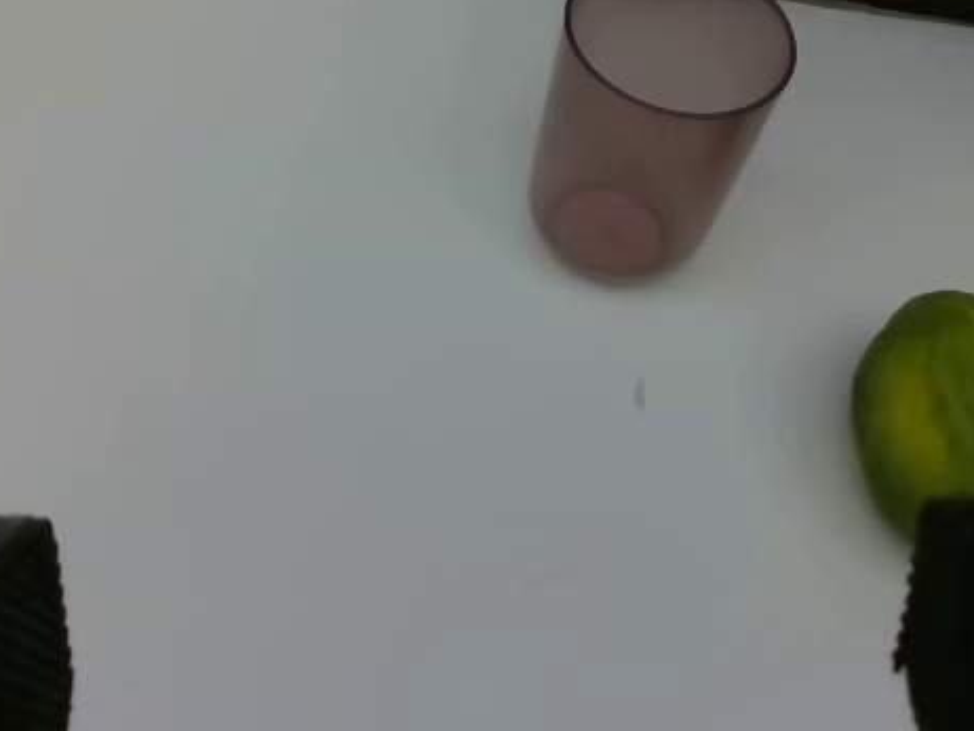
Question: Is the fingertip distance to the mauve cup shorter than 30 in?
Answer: yes

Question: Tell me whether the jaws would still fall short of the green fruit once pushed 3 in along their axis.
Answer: yes

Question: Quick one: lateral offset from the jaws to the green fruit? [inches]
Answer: 5.6 in right

